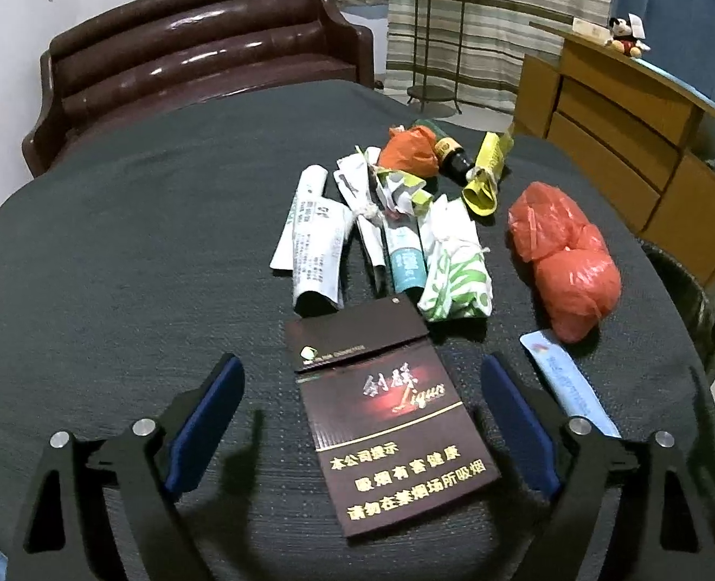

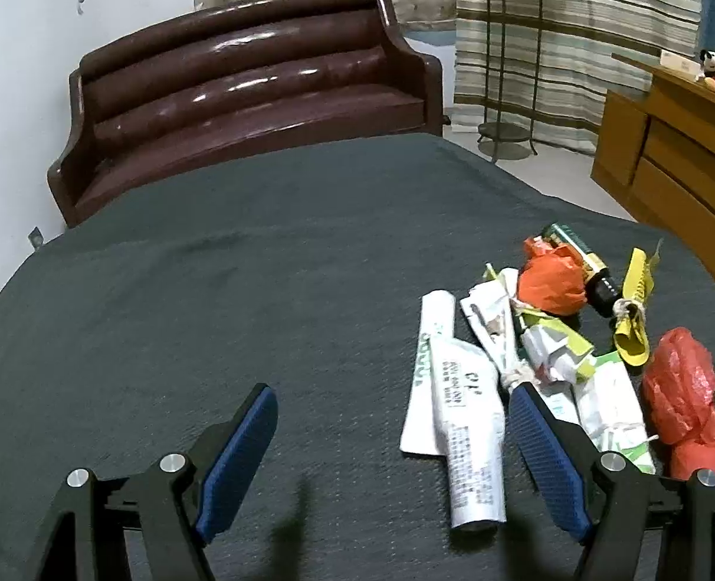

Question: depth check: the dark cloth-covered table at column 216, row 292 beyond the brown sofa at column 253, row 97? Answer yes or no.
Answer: no

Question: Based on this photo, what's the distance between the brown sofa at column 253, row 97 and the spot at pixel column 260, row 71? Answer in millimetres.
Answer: 182

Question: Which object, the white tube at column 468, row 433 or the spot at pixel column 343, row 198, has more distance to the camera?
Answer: spot at pixel column 343, row 198

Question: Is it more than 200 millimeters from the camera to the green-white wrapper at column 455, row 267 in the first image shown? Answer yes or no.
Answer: no

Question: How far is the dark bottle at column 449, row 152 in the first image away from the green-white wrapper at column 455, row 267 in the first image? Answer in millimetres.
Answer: 126

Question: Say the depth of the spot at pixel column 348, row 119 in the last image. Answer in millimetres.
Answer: 1492

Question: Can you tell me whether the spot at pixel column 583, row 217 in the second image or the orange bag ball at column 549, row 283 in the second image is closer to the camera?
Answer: orange bag ball at column 549, row 283 in the second image

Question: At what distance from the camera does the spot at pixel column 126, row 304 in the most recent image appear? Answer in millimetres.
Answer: 257

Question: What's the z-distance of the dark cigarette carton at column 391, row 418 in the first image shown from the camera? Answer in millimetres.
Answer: 110

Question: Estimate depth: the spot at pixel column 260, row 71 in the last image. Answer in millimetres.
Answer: 1668

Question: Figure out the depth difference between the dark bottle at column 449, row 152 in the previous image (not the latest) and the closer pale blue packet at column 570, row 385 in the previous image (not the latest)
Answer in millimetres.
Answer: 109

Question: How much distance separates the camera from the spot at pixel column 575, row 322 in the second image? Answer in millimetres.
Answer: 194

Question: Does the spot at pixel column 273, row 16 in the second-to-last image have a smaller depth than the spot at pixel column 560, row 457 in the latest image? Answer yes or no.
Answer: no

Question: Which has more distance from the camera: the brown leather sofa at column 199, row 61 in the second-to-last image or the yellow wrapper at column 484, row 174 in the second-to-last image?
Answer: brown leather sofa

